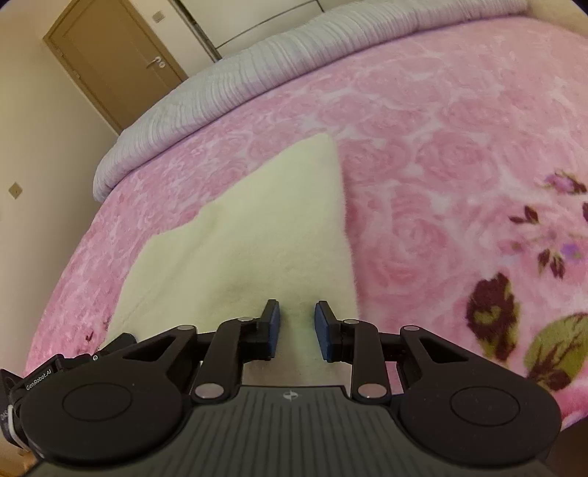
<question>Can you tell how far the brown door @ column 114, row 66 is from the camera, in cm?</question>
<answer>132.8</answer>
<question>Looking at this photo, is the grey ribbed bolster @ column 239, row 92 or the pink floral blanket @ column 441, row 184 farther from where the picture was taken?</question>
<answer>grey ribbed bolster</answer>
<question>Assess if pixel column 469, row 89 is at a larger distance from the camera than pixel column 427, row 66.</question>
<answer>Nope</answer>
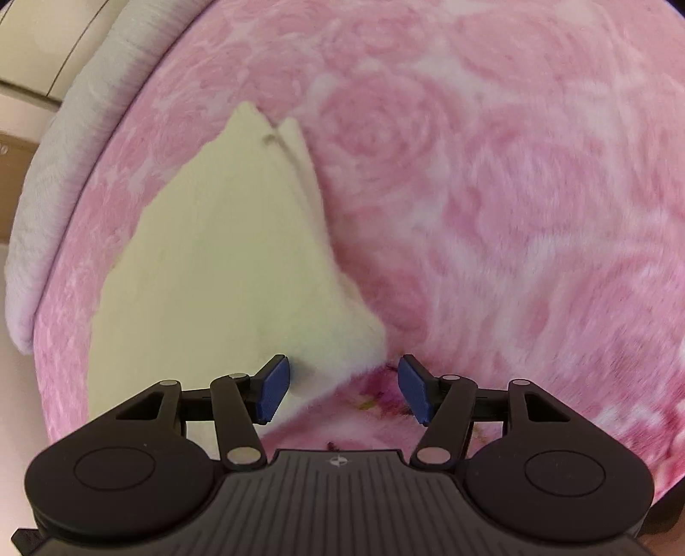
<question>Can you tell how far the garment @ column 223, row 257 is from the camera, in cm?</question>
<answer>25.6</answer>
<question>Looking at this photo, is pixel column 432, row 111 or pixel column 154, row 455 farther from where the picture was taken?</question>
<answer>pixel column 432, row 111</answer>
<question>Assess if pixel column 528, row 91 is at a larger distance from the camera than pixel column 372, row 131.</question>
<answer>Nope</answer>
